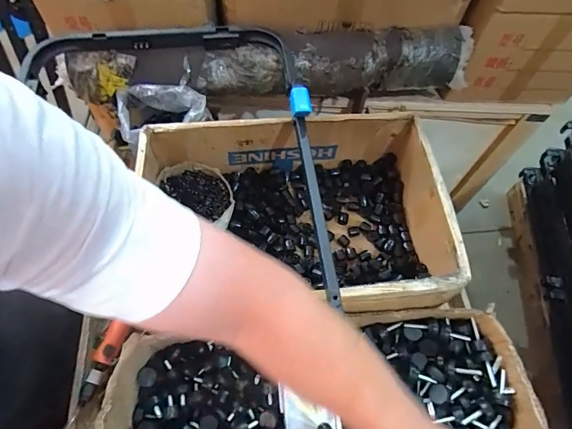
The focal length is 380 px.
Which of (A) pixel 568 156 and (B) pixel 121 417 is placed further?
(A) pixel 568 156

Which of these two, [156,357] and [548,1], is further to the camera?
[548,1]

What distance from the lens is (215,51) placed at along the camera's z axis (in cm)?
77.3

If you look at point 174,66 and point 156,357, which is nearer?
point 156,357

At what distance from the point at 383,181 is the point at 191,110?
41.7 cm

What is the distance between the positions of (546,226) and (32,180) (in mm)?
1724

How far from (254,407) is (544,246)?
1399 millimetres

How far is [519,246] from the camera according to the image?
1498 millimetres

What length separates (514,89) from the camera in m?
0.975

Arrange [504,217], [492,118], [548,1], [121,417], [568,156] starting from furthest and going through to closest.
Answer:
[504,217] > [568,156] > [492,118] > [548,1] > [121,417]

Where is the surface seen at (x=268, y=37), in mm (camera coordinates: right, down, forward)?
(-35, -354, 758)

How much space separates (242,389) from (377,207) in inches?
17.24

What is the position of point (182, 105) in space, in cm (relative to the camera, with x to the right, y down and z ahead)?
(-21.4, -22.5, 78.5)

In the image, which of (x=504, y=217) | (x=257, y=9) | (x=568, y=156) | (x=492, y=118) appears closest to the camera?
(x=257, y=9)

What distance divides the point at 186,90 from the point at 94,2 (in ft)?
0.825

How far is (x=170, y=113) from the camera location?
2.785 feet

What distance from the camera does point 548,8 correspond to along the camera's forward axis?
2.506 feet

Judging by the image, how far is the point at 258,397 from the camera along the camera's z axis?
0.597 meters

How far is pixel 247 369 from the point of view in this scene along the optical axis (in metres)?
0.623

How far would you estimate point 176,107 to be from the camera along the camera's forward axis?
31.31 inches

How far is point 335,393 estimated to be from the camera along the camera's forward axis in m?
0.342

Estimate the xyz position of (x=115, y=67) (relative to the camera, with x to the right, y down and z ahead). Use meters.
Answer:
(-0.343, -0.295, 0.763)

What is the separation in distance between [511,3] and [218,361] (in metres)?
0.877
